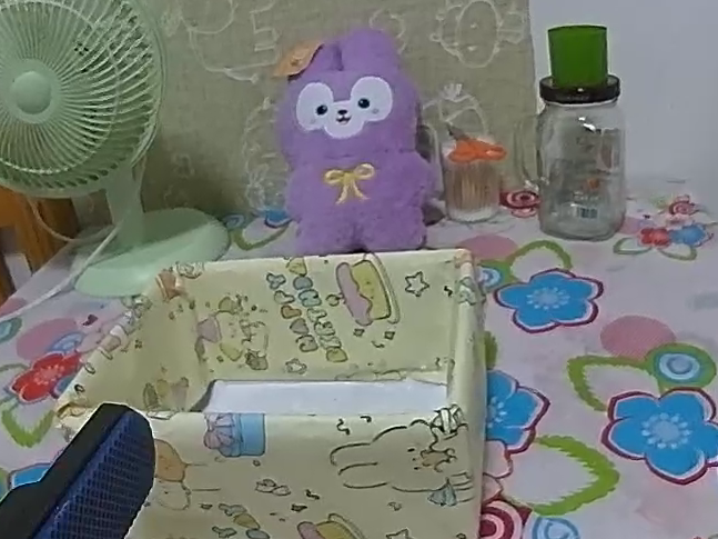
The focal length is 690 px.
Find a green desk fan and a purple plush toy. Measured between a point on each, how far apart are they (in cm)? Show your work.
Green desk fan: pixel (49, 55), depth ~ 46.3 cm
Purple plush toy: pixel (357, 185), depth ~ 59.6 cm
Gap across the image ~ 25.4 cm
Depth gap = 59.6 - 46.3 = 13.3 cm
Total distance = sqrt(gap across the image**2 + depth gap**2) = sqrt(25.4**2 + 13.3**2) = 28.7 cm
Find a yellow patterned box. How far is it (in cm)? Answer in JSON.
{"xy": [332, 486], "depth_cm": 27.3}
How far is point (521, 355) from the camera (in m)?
0.453
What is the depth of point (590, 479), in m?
0.340
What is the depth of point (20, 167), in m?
0.500
